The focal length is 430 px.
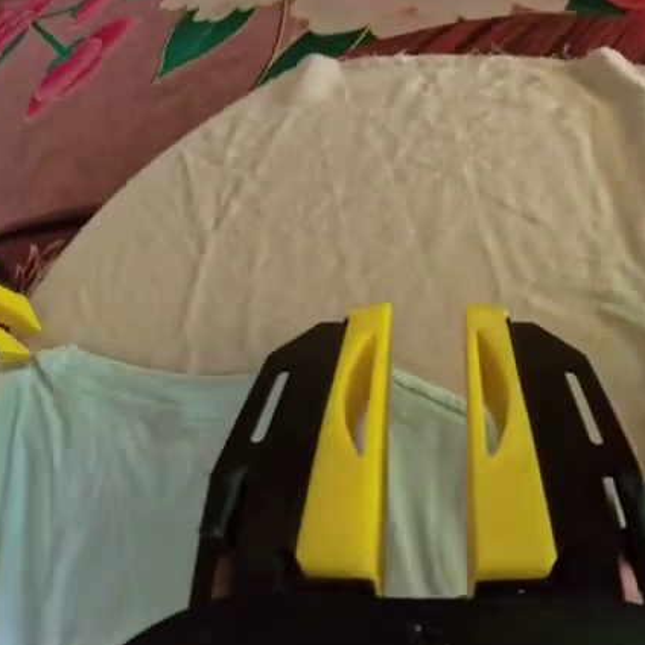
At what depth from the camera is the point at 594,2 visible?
382mm

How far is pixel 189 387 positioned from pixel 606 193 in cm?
31.7

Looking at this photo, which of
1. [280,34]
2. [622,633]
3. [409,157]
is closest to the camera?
[622,633]

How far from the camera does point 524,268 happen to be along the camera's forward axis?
9.83 inches

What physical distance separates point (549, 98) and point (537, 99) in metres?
0.010

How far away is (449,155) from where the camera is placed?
286 millimetres

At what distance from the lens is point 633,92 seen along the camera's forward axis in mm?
246

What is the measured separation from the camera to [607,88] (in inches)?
10.17

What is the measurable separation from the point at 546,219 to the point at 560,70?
0.150 m

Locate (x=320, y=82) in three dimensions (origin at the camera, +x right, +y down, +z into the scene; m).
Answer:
(-0.009, -0.200, 0.327)

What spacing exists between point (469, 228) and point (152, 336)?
0.233 meters

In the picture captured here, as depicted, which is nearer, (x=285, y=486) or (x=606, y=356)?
(x=285, y=486)

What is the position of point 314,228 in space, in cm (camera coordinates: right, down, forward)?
(-0.7, -6.5, 29.4)

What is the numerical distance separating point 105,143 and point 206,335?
1.226ft

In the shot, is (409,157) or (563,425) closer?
(563,425)

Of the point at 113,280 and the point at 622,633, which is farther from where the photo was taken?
the point at 113,280

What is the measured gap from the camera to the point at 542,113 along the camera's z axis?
274 millimetres

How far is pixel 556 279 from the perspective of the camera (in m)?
0.242

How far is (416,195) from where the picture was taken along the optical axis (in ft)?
0.929

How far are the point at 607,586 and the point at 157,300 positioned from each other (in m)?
0.312

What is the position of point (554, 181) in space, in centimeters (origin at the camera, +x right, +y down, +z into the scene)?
(16.0, -10.1, 25.9)

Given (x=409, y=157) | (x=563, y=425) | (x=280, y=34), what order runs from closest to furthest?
(x=563, y=425)
(x=409, y=157)
(x=280, y=34)

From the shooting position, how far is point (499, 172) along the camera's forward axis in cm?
27.2
